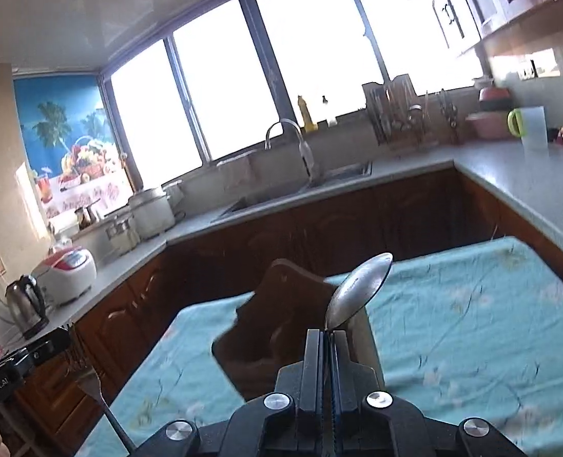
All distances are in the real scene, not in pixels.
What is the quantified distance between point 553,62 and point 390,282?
119.3 centimetres

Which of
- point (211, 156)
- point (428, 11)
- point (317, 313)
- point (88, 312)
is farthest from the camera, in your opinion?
point (211, 156)

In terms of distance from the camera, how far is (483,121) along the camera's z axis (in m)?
1.233

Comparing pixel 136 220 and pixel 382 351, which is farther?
pixel 136 220

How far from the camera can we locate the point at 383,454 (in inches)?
2.30

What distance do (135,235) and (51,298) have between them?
77.4cm

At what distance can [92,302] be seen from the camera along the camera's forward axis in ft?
3.561

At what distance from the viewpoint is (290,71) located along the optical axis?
183.3cm

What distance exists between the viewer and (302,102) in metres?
1.696

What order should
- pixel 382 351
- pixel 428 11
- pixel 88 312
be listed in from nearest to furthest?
pixel 382 351 < pixel 88 312 < pixel 428 11

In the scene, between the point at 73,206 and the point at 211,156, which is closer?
the point at 73,206

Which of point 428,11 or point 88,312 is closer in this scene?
point 88,312

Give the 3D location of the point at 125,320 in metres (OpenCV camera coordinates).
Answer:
(-0.685, 0.379, 1.212)

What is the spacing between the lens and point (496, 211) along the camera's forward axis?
69.9 cm

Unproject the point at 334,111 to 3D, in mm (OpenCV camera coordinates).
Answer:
(305, -716, 1806)

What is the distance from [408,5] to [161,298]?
7.139 ft

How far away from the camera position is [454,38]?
3.890 ft

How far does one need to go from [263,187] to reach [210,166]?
445 millimetres

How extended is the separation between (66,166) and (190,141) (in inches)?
36.08

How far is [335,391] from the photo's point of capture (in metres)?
0.080

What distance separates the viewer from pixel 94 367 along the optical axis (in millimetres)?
986

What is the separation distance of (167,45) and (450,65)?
193.3cm

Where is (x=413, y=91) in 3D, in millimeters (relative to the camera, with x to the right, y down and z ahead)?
(650, -724, 1416)
